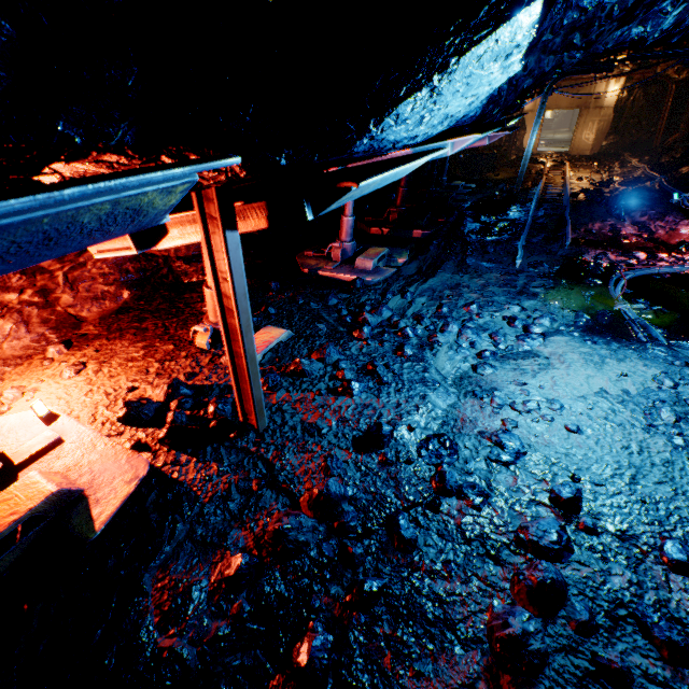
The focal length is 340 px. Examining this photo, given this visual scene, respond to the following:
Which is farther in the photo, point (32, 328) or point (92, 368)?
point (32, 328)

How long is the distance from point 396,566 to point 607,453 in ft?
6.63

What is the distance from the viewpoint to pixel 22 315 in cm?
422

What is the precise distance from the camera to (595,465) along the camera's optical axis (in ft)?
9.09

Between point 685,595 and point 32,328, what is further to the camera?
point 32,328

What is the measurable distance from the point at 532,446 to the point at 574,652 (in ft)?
4.66

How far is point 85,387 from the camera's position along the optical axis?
3688 mm

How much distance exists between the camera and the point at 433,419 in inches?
130

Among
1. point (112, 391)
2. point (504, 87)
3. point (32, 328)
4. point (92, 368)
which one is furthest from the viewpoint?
point (504, 87)

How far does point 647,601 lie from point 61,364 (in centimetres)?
562

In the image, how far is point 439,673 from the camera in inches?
70.9

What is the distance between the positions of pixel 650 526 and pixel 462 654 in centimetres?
159

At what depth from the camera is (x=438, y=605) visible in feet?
6.73

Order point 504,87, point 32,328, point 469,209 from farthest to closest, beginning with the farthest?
point 469,209 > point 504,87 > point 32,328

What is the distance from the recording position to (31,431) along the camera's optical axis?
3.03 m

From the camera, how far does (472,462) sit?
2834mm

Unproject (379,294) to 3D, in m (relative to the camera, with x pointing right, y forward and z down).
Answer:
(0.58, 5.66, -0.82)

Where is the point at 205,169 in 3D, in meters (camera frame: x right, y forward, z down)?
(-0.41, 1.02, -0.52)

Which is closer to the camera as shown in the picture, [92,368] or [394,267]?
[92,368]

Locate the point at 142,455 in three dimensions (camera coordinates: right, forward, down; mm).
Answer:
(-1664, 2840, 919)

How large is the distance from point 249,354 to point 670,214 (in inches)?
413

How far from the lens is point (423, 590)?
2.12 m

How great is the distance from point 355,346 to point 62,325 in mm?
3913
